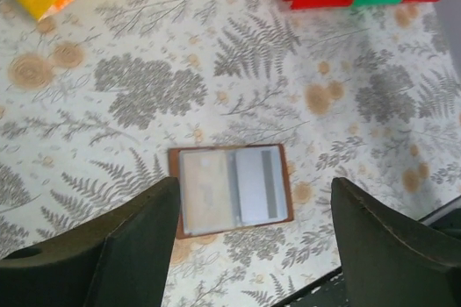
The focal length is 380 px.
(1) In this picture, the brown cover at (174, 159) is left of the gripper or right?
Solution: Left
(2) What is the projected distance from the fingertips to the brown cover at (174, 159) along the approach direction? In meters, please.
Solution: Around 0.174 m
